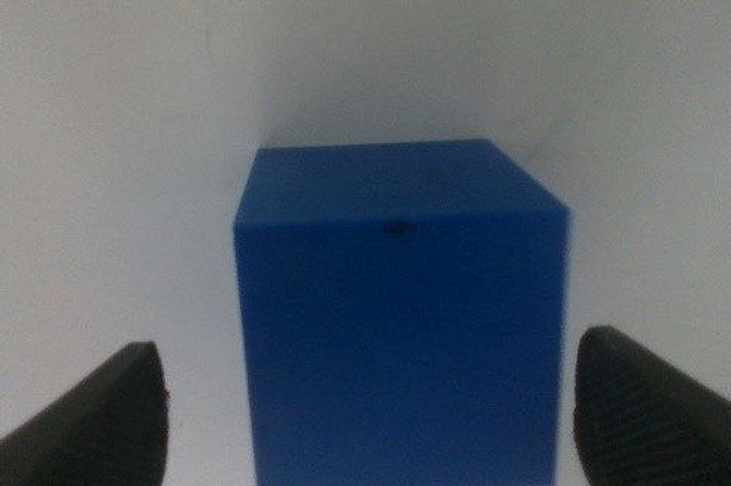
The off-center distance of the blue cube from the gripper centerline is 0.3 cm right.
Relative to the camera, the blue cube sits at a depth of 11.0 cm.
